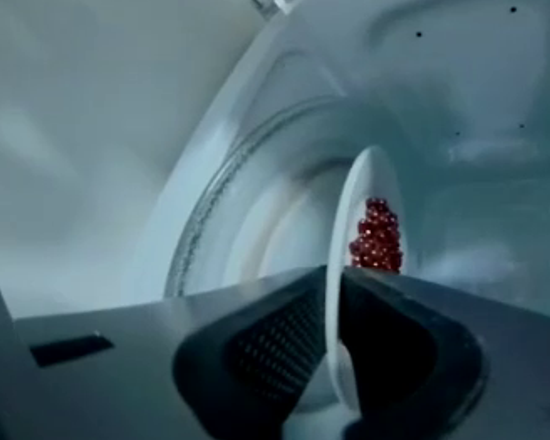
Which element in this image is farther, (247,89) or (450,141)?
(450,141)

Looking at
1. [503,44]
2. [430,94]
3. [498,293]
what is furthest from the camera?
[498,293]

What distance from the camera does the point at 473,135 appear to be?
0.18 metres

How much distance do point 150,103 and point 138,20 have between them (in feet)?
0.14

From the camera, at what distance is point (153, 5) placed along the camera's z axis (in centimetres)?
10.3

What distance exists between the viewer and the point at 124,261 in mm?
118

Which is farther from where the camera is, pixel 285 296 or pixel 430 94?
pixel 430 94

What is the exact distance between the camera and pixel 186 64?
0.12 meters

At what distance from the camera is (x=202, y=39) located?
123mm

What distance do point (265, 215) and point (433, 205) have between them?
0.25m

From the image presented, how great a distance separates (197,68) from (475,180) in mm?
290

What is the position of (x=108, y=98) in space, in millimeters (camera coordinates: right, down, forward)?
(-80, -49, 103)

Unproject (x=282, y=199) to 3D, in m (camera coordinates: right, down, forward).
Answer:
(0.003, -0.009, 0.114)

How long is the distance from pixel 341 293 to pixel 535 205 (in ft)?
0.81

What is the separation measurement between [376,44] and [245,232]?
13.3 centimetres

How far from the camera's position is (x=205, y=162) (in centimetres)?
10.0

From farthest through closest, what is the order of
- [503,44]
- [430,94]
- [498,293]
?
[498,293] → [430,94] → [503,44]

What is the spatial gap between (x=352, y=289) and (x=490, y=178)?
23.7 centimetres

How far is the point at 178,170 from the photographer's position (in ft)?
0.37

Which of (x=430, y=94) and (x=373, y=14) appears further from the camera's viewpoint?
(x=430, y=94)

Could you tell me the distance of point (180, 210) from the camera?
0.10 m

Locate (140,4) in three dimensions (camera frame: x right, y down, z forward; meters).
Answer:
(-0.079, -0.102, 0.099)

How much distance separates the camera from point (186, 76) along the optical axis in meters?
0.12
